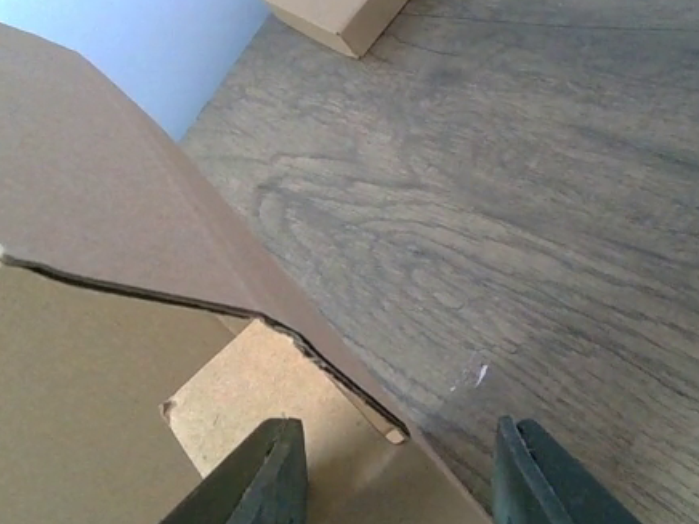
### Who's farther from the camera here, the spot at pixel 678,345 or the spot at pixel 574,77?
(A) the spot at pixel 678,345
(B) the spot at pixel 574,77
B

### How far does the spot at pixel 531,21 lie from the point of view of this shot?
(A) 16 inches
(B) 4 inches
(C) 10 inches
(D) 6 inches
A

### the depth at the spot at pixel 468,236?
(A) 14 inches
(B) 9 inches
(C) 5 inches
A

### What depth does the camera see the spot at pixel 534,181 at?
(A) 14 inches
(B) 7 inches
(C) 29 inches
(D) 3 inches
A

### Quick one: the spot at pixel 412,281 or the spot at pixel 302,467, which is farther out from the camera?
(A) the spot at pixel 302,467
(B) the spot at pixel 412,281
B

